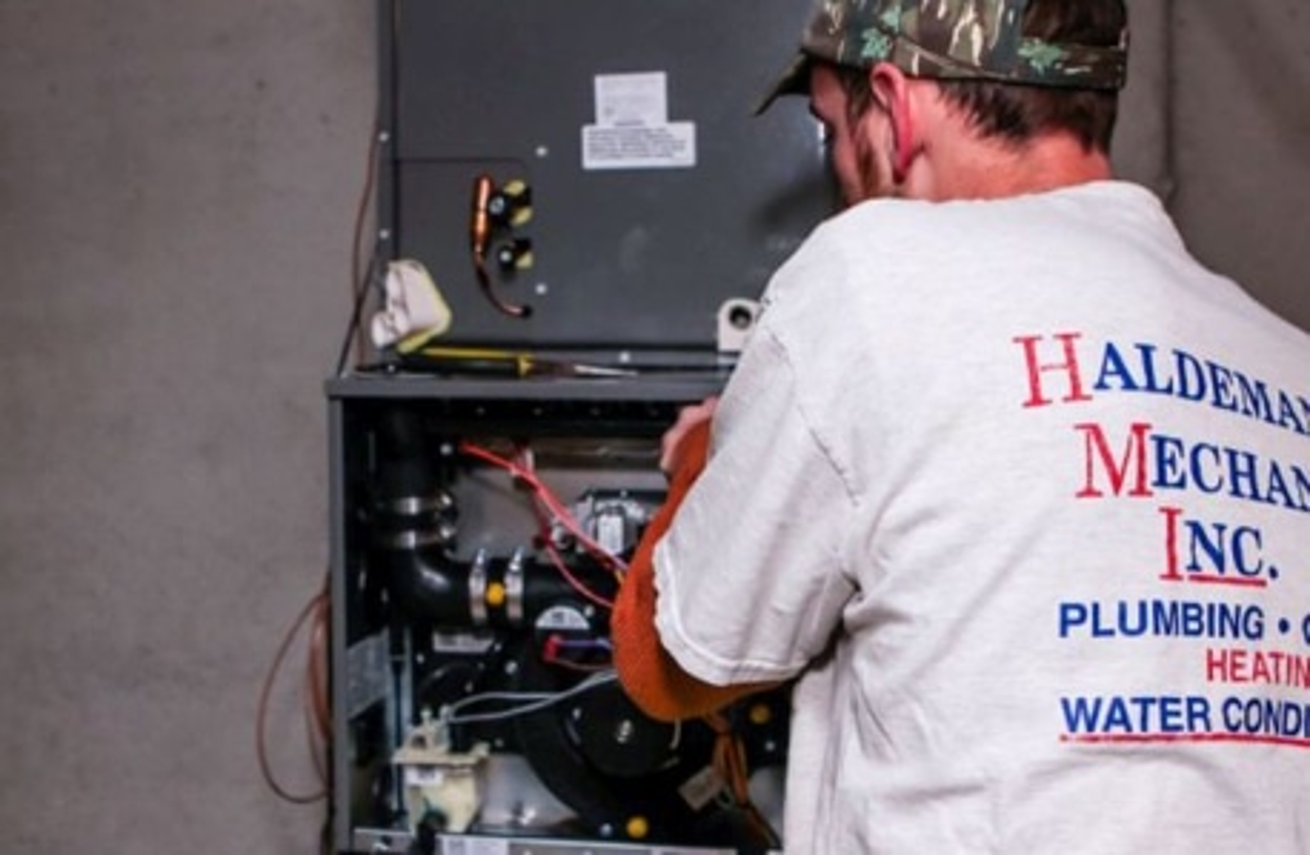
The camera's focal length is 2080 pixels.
the red wire located at x=547, y=504 distance to camera (metres) ... 2.05
pixel x=399, y=224 distance to camera (metres) ... 2.09
the screwdriver located at x=501, y=364 distance to camera (metres) ... 2.01
pixel x=825, y=467 distance to camera (metres) ... 1.48
pixel x=358, y=621 distance to camera (metres) ... 2.00
pixel x=1199, y=467 distance to camera (metres) ... 1.46
true distance the red wire located at x=547, y=504 to pixel x=1199, y=467 (metres) ... 0.77
Euclidean the screwdriver located at x=501, y=364–pixel x=825, y=467 (metres) ... 0.60
